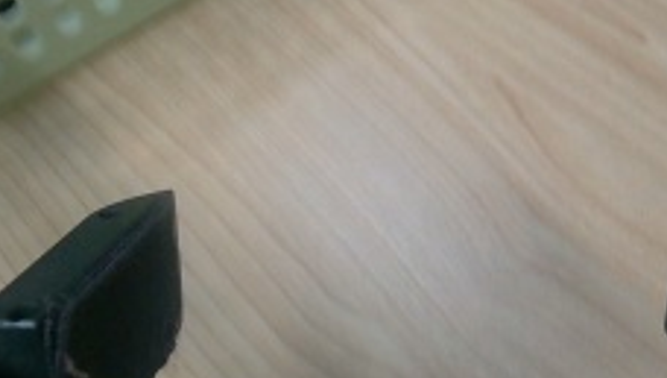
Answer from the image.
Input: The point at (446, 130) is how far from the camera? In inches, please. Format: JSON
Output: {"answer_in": 8.6}
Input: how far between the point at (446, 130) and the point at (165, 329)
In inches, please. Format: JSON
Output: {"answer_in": 5.8}
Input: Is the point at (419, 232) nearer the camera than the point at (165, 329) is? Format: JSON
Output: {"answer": false}
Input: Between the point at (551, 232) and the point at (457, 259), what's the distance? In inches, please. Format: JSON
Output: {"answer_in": 1.2}
